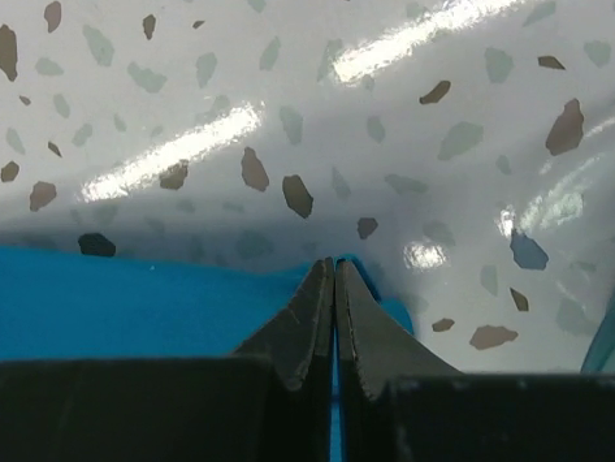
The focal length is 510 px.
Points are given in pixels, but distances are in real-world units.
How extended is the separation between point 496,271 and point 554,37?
0.324ft

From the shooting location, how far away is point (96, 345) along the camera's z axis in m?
0.266

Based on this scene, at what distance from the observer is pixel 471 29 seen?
19.4 cm

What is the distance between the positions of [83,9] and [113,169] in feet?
0.241

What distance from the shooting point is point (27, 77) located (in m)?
0.249

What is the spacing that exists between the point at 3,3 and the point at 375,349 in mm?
252

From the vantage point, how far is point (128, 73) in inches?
9.28

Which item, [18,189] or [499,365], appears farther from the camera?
[18,189]

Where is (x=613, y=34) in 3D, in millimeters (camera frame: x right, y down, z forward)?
(115, -74, 181)

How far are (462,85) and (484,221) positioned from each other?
0.191 ft

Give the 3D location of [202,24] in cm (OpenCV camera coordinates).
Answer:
(-4.5, -8.9, 22.0)

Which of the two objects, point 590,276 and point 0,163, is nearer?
point 590,276

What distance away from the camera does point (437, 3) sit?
0.194 meters

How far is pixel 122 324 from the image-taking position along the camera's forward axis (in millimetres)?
262

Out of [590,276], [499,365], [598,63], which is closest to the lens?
[598,63]

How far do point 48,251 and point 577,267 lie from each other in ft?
0.851

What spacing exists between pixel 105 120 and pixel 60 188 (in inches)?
1.81

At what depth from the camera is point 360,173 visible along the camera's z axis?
8.77 inches

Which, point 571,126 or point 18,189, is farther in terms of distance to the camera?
point 18,189

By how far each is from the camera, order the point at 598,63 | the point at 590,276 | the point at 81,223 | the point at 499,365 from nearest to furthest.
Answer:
the point at 598,63 < the point at 590,276 < the point at 499,365 < the point at 81,223

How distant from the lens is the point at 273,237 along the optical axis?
0.796ft

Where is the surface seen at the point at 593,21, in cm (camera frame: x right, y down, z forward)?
(10.8, -7.9, 18.2)

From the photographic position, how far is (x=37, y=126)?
257 mm
